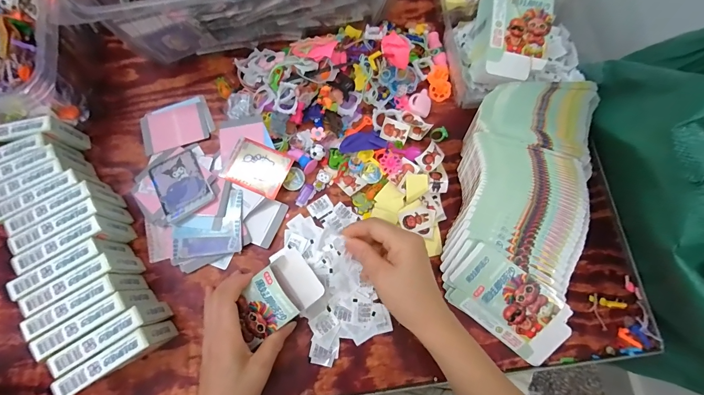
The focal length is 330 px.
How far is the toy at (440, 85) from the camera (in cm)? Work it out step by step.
Opposite edges: (437, 64), (441, 102)
Actual span: about 5.7 cm
Span in pixels = sqrt((441 - 437)^2 + (102 - 64)^2) = 38 px
Depth = focal length * actual span / span in pixels = 330 * 5.7 / 38 = 49.5 cm
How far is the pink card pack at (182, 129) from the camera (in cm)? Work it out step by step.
Opposite edges: (142, 136), (210, 114)
Actual span: about 10.4 cm
Span in pixels = sqrt((210 - 142)^2 + (136 - 114)^2) = 71 px
Depth = focal length * actual span / span in pixels = 330 * 10.4 / 71 = 48.3 cm
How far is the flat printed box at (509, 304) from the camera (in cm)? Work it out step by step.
Opposite edges: (459, 264), (562, 343)
Actual span: about 15.7 cm
Span in pixels = sqrt((562 - 459)^2 + (343 - 264)^2) = 130 px
Depth = focal length * actual span / span in pixels = 330 * 15.7 / 130 = 39.9 cm
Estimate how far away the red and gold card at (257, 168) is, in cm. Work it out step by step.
Opposite edges: (230, 155), (284, 179)
Actual span: about 8.0 cm
Span in pixels = sqrt((284 - 230)^2 + (179 - 155)^2) = 59 px
Depth = focal length * actual span / span in pixels = 330 * 8.0 / 59 = 44.7 cm
